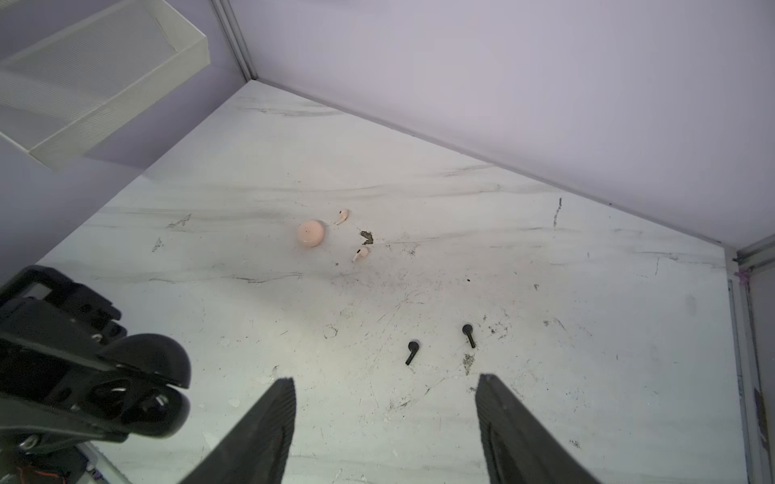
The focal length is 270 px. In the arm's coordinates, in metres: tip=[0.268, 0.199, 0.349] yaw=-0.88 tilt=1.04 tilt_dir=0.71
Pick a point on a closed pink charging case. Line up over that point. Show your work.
Closed pink charging case: at (310, 234)
Spot straight below the gripper: (392, 415)
Gap right in the picture ≈ -0.147 m
Gap up in the picture ≈ 0.260 m
Picture right, in the arm's axes = (cos(yaw), sin(yaw)) = (cos(-0.88), sin(-0.88)) = (0.637, -0.771)
Picture up, in the arm's axes = (-sin(yaw), cos(yaw)) = (0.771, 0.637)
Move = gap right × picture right + gap up × picture up = -0.147 × (0.637, -0.771) + 0.260 × (0.771, 0.637) = (0.107, 0.279) m
Target = tip + move = (0.268, 0.199) + (0.107, 0.279) = (0.375, 0.478) m
Distance to move = √(0.107² + 0.279²) = 0.299 m
Lined up before moving (within 0.02 m)? 0.299 ≥ 0.02, so no
